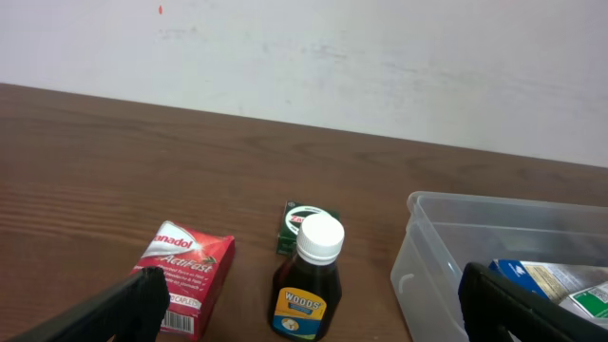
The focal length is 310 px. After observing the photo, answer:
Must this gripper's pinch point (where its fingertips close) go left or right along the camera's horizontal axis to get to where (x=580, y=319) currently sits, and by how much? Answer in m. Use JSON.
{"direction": "right", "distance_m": 0.056}

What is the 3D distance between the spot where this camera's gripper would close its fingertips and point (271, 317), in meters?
0.18

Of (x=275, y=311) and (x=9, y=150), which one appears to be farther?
(x=9, y=150)

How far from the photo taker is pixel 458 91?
568mm

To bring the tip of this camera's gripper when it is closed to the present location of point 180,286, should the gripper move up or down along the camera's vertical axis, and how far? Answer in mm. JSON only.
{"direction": "down", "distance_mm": 53}

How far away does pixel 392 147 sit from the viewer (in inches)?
23.64

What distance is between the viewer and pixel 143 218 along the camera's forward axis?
332 millimetres

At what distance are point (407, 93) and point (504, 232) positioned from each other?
32.1 cm

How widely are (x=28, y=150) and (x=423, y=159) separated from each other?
0.61 m

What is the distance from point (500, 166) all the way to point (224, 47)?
0.57 m

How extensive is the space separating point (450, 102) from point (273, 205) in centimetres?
40.6

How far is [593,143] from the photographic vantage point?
25.07 inches

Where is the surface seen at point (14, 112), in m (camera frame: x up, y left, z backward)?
(0.092, 0.453, -0.474)

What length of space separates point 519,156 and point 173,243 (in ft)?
2.27

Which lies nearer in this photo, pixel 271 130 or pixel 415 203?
pixel 415 203

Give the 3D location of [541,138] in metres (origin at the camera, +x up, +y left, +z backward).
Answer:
(0.069, -0.481, -0.627)

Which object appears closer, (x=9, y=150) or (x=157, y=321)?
(x=157, y=321)

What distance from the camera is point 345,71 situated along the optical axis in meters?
0.54

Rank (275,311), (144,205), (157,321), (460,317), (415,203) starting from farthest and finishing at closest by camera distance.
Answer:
(144,205) → (415,203) → (275,311) → (460,317) → (157,321)

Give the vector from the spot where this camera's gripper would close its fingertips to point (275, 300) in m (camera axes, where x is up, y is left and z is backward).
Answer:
(-0.065, 0.023, -0.140)

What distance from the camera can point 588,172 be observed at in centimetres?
65.4

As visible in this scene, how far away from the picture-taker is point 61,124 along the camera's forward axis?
1.523 feet

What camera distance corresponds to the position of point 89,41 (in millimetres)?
503

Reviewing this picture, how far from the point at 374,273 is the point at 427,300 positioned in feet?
0.28

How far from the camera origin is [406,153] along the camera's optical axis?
589 millimetres

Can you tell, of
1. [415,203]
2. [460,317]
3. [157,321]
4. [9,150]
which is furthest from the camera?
[9,150]

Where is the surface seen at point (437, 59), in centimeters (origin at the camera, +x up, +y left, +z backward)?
(19.6, -22.8, -53.7)
